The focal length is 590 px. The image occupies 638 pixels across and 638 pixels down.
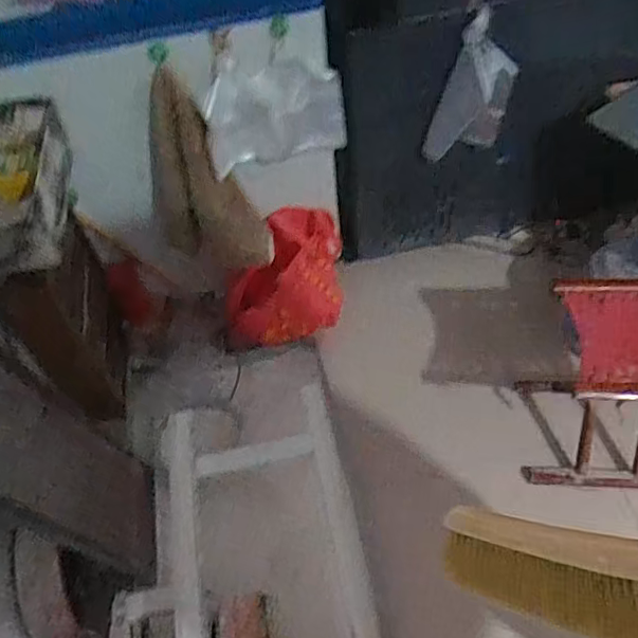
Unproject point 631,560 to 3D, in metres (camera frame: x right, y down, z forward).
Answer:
(0.275, 0.212, 0.520)

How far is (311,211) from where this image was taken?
147.9 cm

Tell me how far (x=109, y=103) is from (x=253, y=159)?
0.303m

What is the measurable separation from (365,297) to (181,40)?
93.5cm

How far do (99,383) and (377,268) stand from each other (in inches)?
33.99

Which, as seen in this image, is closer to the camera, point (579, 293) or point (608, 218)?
point (579, 293)

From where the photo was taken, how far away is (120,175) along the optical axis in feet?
4.224

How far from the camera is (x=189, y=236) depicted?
1424mm

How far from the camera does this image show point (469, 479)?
1.402 m

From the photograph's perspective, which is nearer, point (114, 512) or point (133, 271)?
point (114, 512)

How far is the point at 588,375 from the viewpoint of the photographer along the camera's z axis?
110.6 cm

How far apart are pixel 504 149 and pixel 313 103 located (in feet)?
2.050

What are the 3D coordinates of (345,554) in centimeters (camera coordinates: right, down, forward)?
(5.7, 51.2, 128.4)

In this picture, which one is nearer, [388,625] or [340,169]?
[388,625]

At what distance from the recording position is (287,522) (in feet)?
4.213

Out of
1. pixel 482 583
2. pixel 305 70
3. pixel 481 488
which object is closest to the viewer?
pixel 482 583

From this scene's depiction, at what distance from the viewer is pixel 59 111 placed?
46.84 inches

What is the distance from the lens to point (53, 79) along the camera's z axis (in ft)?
3.695

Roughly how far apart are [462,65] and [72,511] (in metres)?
1.162

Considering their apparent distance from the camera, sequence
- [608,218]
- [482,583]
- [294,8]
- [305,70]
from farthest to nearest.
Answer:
1. [608,218]
2. [305,70]
3. [294,8]
4. [482,583]

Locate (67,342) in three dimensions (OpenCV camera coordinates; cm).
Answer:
(-55.2, 5.1, 129.6)

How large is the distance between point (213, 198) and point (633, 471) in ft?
3.791

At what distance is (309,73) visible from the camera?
1.163 metres
